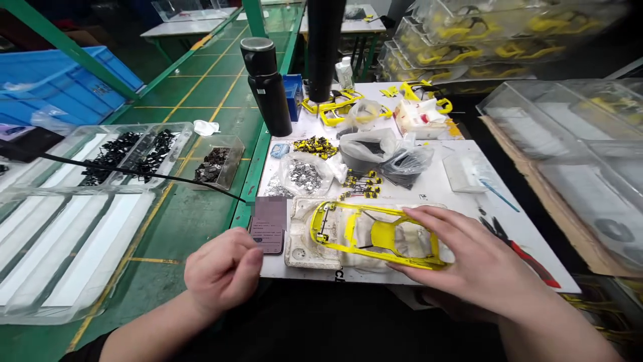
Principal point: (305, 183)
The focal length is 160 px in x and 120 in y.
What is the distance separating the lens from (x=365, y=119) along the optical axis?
1.700 feet

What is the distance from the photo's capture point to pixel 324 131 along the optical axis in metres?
0.528

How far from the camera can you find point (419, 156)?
35.3cm

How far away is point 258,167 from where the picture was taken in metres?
0.460

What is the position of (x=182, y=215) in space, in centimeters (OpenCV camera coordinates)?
(-31.4, 10.9, 40.4)

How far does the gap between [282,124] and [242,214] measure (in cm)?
36.1

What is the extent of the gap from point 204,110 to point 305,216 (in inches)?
28.99

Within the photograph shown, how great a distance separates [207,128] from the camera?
55.8 centimetres

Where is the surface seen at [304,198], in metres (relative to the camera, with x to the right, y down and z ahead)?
(-0.003, 0.043, 0.318)

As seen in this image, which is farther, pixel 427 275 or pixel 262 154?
pixel 262 154

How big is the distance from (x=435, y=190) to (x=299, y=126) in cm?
47.3

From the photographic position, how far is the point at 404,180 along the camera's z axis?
14.54 inches

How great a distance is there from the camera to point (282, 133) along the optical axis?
0.512 metres

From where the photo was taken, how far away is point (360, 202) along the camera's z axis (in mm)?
372

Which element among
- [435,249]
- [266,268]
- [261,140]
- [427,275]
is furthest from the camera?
[261,140]

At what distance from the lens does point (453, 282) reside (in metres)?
0.185

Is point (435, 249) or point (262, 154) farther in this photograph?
point (262, 154)

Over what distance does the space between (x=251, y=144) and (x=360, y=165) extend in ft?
1.200

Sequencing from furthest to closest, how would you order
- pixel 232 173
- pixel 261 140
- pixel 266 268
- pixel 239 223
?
1. pixel 261 140
2. pixel 232 173
3. pixel 239 223
4. pixel 266 268

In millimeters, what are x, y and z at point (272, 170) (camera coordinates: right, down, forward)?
(-91, -44, 436)

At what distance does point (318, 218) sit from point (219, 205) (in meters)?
0.289

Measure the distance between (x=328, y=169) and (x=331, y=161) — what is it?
0.050m
